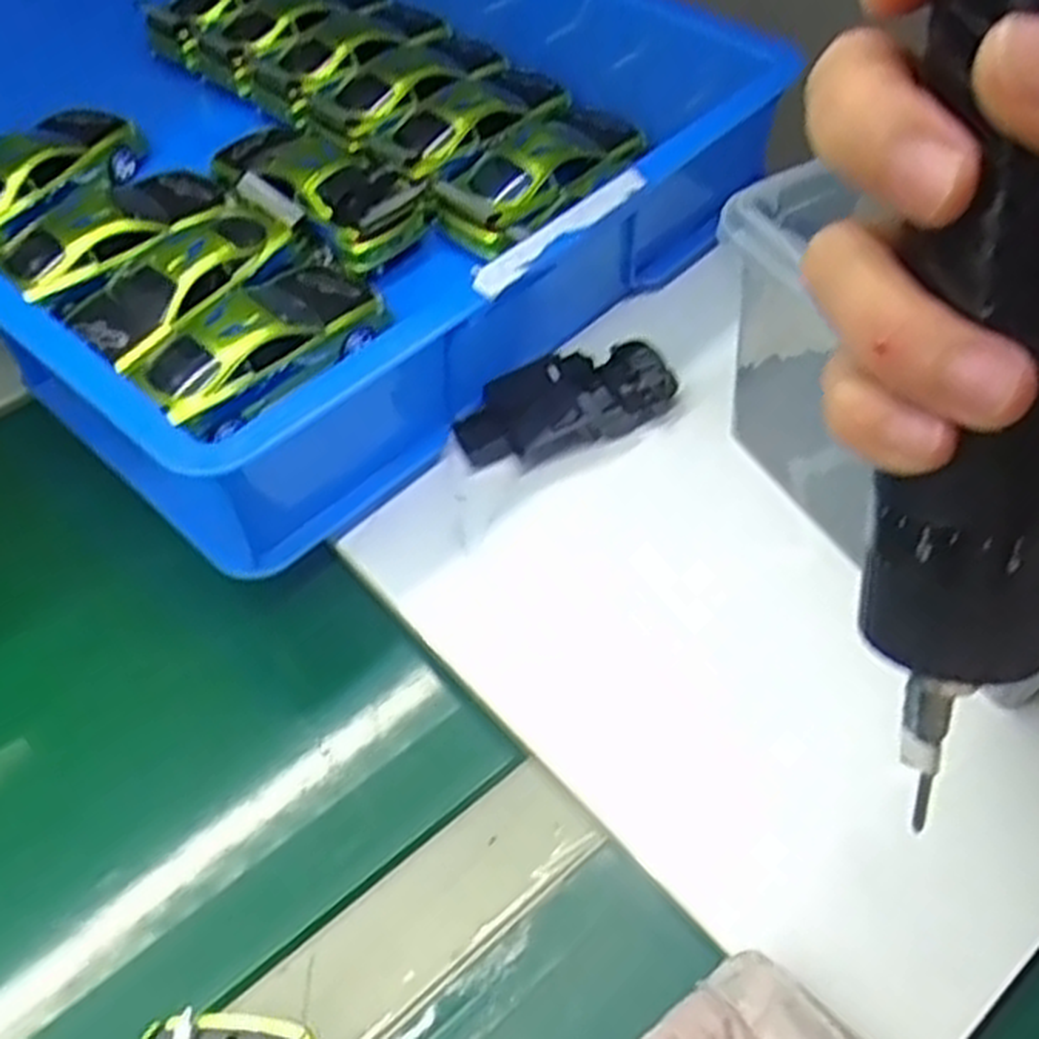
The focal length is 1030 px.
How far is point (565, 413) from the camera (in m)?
0.45
